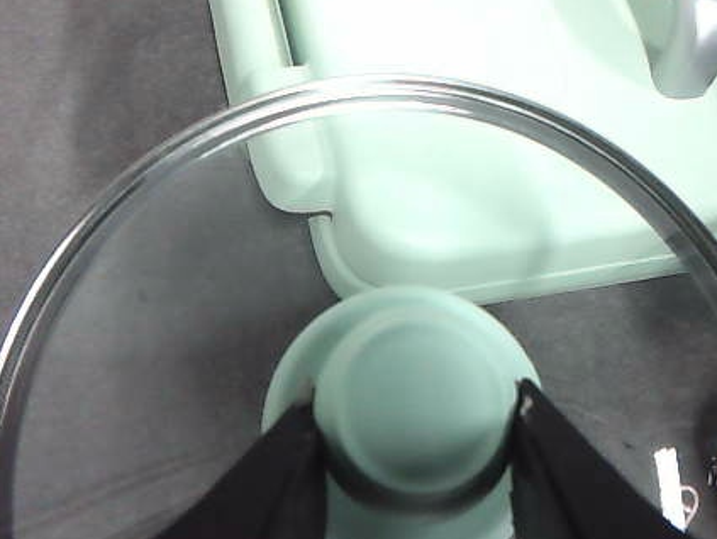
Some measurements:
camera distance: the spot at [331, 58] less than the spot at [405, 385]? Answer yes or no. No
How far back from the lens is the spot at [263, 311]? Approx. 316 millimeters
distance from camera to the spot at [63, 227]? Approx. 330 millimeters
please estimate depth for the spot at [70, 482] Approx. 283 millimeters
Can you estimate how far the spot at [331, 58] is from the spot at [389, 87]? Approx. 117 millimeters
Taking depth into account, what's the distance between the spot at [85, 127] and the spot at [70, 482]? Approx. 154 millimeters
